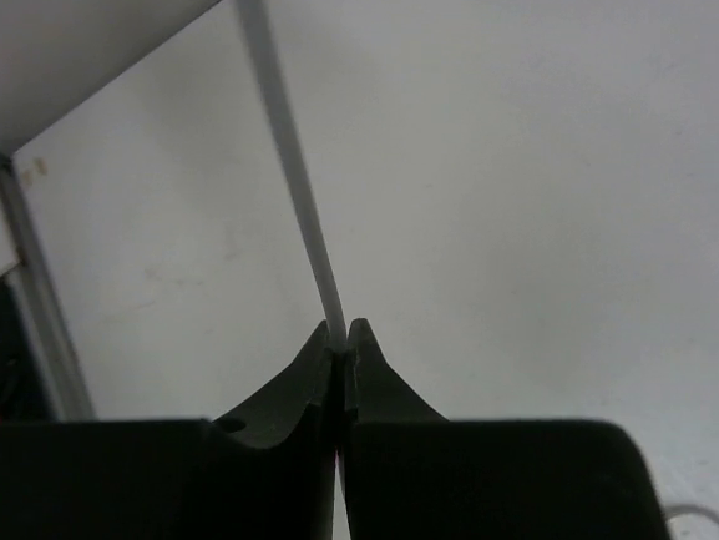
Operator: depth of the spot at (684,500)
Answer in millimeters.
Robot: 272 mm
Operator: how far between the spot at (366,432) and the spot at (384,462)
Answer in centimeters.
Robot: 0.3 cm
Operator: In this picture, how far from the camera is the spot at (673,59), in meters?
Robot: 0.361 m
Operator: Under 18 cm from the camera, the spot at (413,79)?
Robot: nope
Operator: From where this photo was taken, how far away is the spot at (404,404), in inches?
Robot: 3.3 in
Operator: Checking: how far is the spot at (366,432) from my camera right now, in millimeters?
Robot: 34 mm
